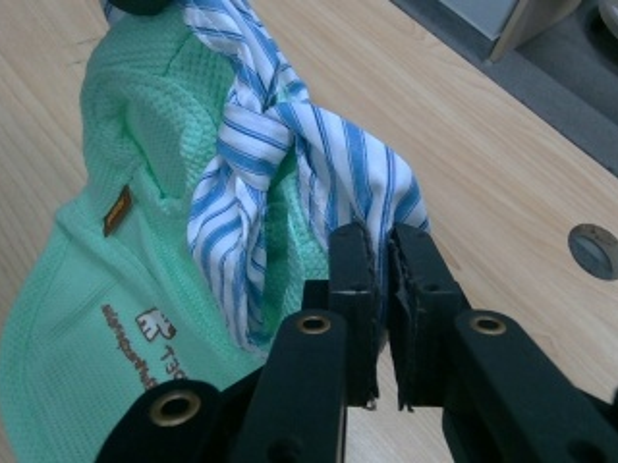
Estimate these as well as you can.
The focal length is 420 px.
The depth of the point at column 134, row 286 exceeds that of the point at column 149, row 180 by 0.05 metres.
The depth of the point at column 91, row 363 exceeds that of the point at column 416, row 259 by 0.14 metres.
The depth of the point at column 0, row 130 exceeds that of the point at column 85, row 408 by 0.10 metres.
Looking through the camera, the point at column 445, row 176 is about 0.33 metres away.
The vector from the point at column 85, row 408 to the point at column 445, row 176 has a length of 0.28 metres.
